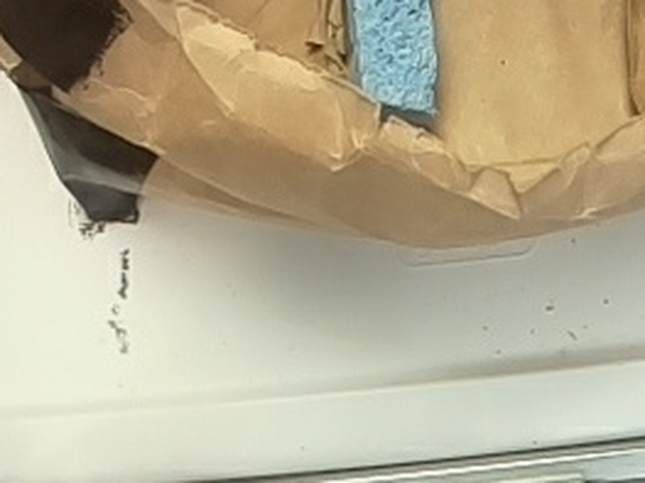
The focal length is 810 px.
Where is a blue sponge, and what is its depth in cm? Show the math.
Position in the image: (388, 11)
Edge pixels: (347, 23), (433, 17)
Size in pixels = √((433 − 347)² + (23 − 17)²) = 86 px
Actual size ≈ 2.8 cm
Depth = focal length × actual size / size in pixels = 810 × 2.8 / 86 = 26.4 cm
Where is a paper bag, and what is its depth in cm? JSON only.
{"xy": [393, 167], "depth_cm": 15.9}
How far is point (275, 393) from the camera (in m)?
0.284
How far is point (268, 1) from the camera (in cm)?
28.9
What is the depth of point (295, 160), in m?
0.169
